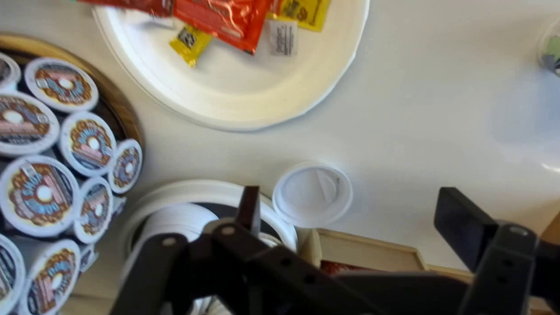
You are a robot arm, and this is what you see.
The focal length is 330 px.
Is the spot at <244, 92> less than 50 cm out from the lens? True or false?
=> True
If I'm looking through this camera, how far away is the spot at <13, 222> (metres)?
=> 0.204 m or so.
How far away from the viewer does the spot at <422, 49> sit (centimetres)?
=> 31.2 cm or so.
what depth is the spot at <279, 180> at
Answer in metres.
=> It's 0.364 m away.
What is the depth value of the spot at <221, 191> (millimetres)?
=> Approximately 369 mm.
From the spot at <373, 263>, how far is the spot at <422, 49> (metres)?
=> Around 0.263 m, point to point.
